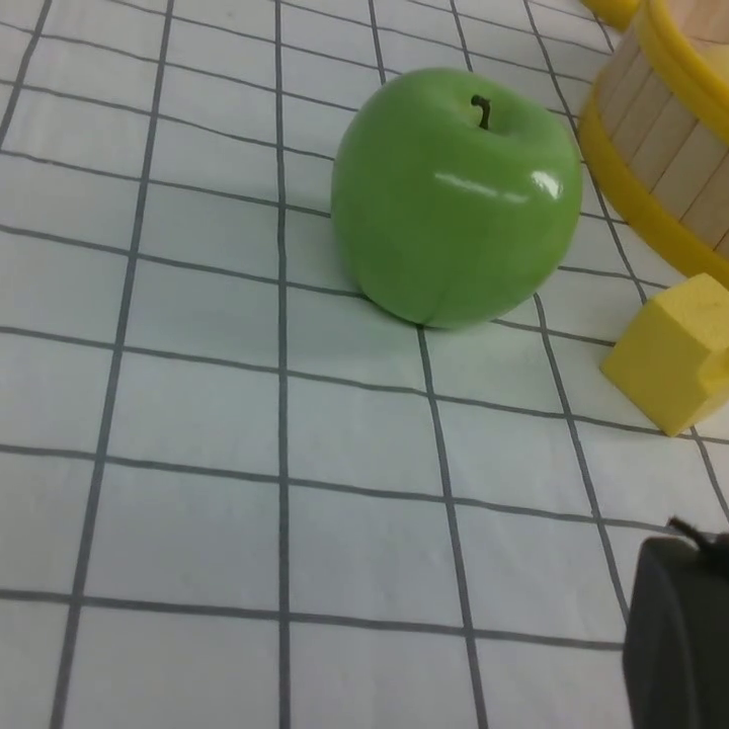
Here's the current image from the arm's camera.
Which is the shorter object by length in real life, the green apple or the yellow cube seen at (696,345)? Format: JSON
Answer: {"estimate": "yellow cube"}
which way must the yellow cube seen at (696,345) travel sideways to end up centred in the photo? Format: JSON
Answer: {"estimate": "left"}
Quick one: in the image, is the green apple down or up from the yellow cube seen at (696,345)? Format: JSON
Answer: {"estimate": "up"}
